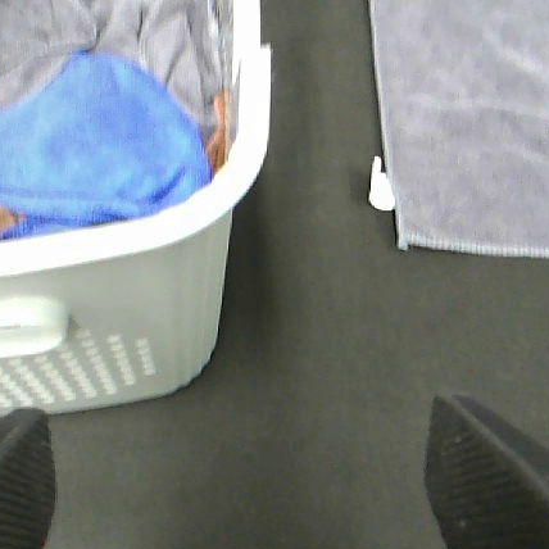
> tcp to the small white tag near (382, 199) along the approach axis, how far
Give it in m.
approx. 0.303m
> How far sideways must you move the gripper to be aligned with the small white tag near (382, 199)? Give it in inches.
4.0in right
